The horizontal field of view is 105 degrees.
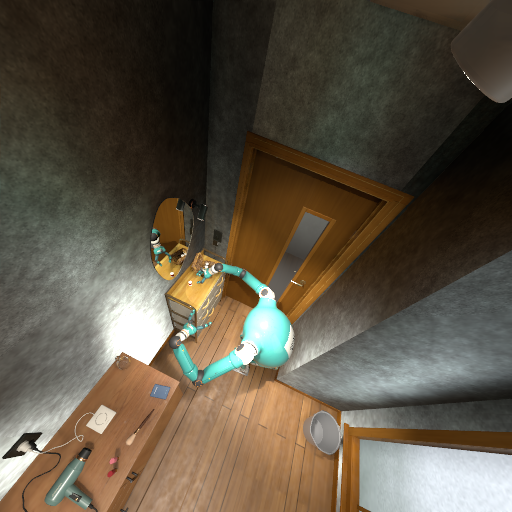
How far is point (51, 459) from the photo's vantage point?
0.973 m

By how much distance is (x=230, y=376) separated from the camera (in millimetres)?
2053

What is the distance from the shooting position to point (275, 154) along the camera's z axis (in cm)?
113.2

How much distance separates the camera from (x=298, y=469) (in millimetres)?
1723

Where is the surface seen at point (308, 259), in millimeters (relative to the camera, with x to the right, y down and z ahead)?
(446, 30, 1666)

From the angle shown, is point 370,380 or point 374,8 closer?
point 374,8

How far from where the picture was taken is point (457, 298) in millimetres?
671

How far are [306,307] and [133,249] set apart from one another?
1642mm

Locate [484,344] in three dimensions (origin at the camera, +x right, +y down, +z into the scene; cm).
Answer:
(88.8, 34.4, 76.3)

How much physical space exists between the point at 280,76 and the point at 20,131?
968 mm

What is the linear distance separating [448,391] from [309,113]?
64.66 inches

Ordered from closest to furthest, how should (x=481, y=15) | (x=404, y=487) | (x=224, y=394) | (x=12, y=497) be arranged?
(x=481, y=15) → (x=12, y=497) → (x=404, y=487) → (x=224, y=394)

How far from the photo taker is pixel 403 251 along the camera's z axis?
953 millimetres

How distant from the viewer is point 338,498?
159.9 cm

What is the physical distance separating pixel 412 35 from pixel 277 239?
3.969ft

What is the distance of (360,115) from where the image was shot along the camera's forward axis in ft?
2.956

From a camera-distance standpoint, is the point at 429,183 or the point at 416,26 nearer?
the point at 416,26

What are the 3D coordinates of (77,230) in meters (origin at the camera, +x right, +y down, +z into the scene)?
(-0.633, -0.090, 0.697)

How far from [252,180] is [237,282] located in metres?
1.274

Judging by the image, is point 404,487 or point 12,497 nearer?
point 12,497

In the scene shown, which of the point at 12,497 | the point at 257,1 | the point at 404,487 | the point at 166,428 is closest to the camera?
the point at 257,1

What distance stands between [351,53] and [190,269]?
1711mm

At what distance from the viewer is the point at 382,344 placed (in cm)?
99.9
